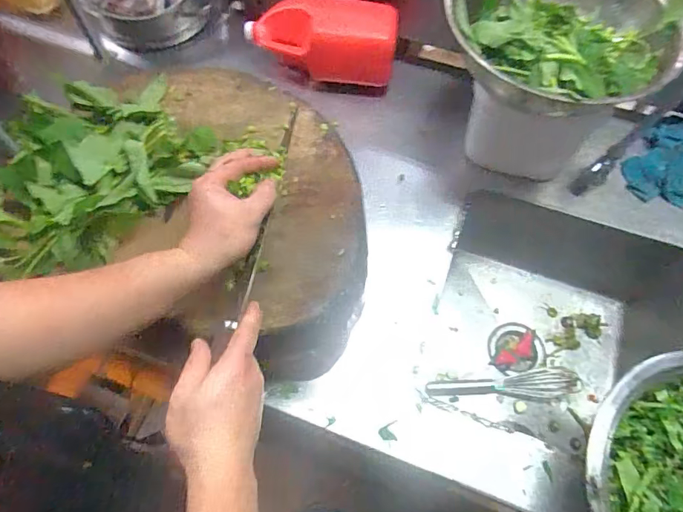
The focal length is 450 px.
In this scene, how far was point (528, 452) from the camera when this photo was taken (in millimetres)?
649

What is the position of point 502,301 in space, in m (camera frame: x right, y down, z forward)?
(0.365, 0.103, 1.013)

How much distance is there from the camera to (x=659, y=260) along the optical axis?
2.847 feet

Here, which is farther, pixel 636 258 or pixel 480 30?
pixel 636 258

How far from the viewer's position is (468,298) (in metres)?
1.02

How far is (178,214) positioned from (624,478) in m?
0.67

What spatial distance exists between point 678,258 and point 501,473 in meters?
0.55

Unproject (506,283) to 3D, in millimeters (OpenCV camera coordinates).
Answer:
(378, 64, 1027)

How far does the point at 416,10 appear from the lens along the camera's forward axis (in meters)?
0.88

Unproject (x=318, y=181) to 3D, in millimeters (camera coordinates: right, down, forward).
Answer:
(-32, -103, 617)

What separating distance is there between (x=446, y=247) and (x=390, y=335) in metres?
0.19

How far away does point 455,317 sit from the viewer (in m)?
0.98

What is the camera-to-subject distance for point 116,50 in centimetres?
101.2

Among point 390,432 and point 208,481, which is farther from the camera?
point 390,432

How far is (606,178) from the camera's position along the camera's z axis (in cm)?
83.7

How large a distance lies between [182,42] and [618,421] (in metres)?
1.08

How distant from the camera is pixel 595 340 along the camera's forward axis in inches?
37.94

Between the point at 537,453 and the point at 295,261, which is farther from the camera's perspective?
the point at 537,453

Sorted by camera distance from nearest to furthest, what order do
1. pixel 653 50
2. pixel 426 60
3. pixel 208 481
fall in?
pixel 208 481 → pixel 653 50 → pixel 426 60

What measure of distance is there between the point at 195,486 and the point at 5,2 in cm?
125.1

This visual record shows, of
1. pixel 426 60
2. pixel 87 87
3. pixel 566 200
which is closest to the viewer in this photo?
pixel 87 87

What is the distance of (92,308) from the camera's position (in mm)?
408

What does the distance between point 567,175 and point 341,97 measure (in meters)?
0.47
